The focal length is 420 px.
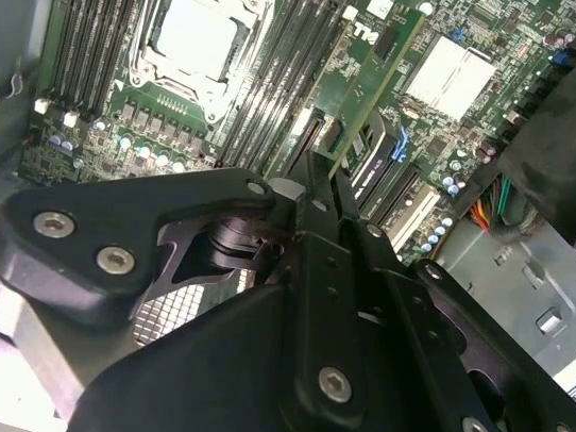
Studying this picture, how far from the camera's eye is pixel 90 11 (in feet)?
0.86

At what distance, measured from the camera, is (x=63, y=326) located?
0.07 m

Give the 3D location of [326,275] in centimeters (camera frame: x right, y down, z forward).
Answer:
(0.8, 1.3, 9.1)

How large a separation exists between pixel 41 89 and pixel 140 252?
27.2cm

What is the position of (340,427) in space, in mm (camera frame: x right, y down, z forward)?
(8, 31, 62)

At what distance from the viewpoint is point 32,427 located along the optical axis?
1.760 ft

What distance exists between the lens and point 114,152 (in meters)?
0.32

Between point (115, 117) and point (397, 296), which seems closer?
point (397, 296)

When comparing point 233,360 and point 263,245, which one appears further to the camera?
point 263,245

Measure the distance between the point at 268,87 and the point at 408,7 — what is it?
101mm

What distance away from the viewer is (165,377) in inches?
2.49

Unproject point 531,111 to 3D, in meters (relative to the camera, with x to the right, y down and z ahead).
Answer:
(0.167, -0.072, 0.282)

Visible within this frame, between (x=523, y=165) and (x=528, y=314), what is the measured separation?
0.09 metres

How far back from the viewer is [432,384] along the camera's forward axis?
74 millimetres

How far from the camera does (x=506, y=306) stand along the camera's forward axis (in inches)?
10.27

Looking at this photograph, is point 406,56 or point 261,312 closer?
point 261,312

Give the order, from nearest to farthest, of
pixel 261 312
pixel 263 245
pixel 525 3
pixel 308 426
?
pixel 308 426, pixel 261 312, pixel 263 245, pixel 525 3

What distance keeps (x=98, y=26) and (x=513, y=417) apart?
0.970 ft

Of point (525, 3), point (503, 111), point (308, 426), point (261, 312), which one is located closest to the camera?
point (308, 426)

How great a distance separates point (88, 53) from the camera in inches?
10.93

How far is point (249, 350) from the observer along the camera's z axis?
0.07 metres

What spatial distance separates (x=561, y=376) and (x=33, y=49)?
36.7 centimetres

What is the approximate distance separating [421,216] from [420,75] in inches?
4.15
